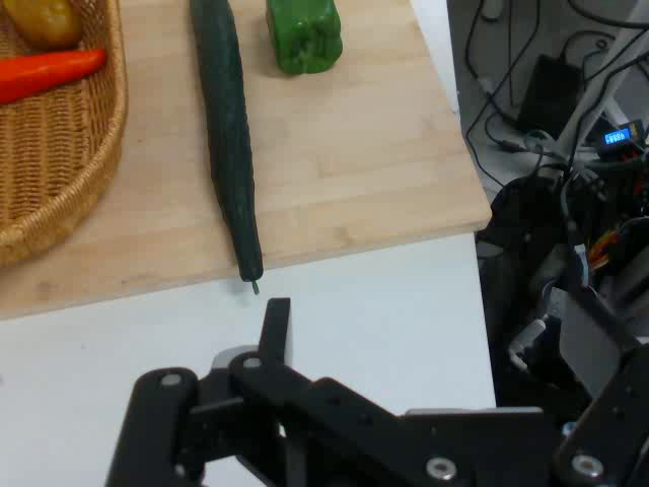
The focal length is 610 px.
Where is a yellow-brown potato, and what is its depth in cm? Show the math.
Location: (48, 24)
Edges: (15, 25), (80, 25)
Size in the image = 80 - 15 = 65 px
Real size ≈ 5.7 cm
Distance = focal length · real size / size in the image = 610 · 5.7 / 65 = 53.5 cm
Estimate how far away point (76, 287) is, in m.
0.492
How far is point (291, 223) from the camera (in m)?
0.527
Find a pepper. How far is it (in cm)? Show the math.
Location: (302, 25)
Edges: (271, 37), (341, 37)
Size in the image = 341 - 271 = 70 px
Real size ≈ 6.6 cm
Distance = focal length · real size / size in the image = 610 · 6.6 / 70 = 57.5 cm
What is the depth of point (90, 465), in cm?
44.0
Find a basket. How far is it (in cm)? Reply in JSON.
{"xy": [62, 134], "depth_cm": 55.0}
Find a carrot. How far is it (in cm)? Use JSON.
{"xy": [25, 75], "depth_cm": 54.7}
